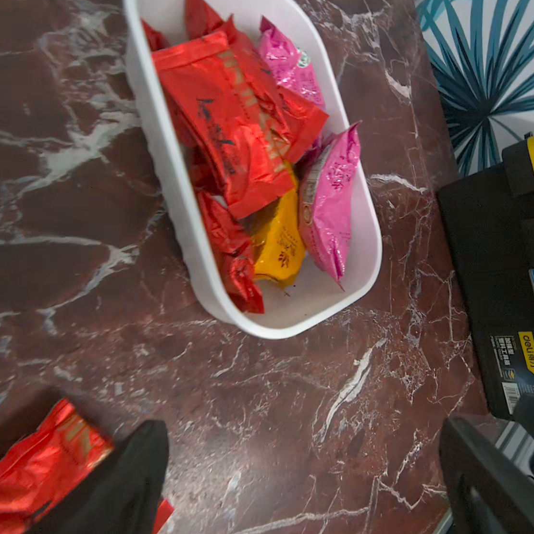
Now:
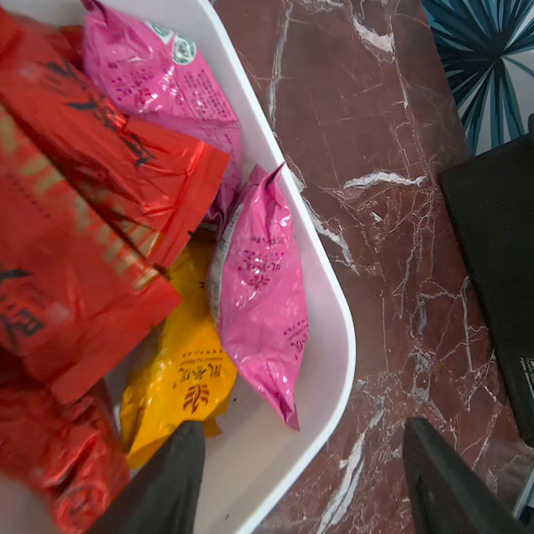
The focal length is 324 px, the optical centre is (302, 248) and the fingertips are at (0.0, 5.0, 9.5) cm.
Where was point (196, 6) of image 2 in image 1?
[313, 38]
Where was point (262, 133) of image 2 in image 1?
[339, 113]
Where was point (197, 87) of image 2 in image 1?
[306, 81]
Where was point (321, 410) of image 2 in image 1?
[354, 284]
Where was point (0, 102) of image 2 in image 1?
[236, 60]
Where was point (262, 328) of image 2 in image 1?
[336, 214]
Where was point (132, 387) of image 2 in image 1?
[256, 234]
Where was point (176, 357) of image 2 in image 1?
[281, 225]
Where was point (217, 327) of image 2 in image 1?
[306, 213]
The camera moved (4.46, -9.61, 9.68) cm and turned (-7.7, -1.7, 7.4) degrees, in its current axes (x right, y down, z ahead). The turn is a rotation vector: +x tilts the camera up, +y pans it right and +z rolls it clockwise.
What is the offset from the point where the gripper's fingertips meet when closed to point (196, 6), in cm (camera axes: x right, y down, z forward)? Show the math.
In image 1: (313, 38)
Lens distortion: small
Corrected for the turn = (313, 38) rotated by (7.7, 1.7, -7.4) degrees = (291, -30)
Disparity in x = 291 − 196 = 95 px
Pixels from centre = 291 − 302 = -11 px
Depth = (focal length × move right − pixels from centre × move ahead) / disparity = (324 × 4.46 − (-11) × 9.68) / 95 = (1445.04 − (-106.48)) / 95 = 1551.52 / 95 = 16.3 cm
Right of the camera ≈ -5.4 cm
Down from the camera ≈ -11.5 cm
Offset = (right, down, depth) − fingertips = (-5.4, -11.5, 16.3) − (0.0, 5.0, 9.5) = (-5.4, -16.5, 6.8) cm
Would the fingertips close on that exact spot? no
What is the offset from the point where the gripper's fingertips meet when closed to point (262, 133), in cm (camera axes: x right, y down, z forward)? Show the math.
In image 1: (339, 113)
Lens distortion: small, but non-square pixels can throw off triangulation
Depth ≈ 16.6 cm
Right of the camera ≈ -2.1 cm
Down from the camera ≈ -5.5 cm
Offset = (right, down, depth) − fingertips = (-2.1, -5.5, 16.6) − (0.0, 5.0, 9.5) = (-2.1, -10.5, 7.1) cm
Would the fingertips close on that exact spot? no
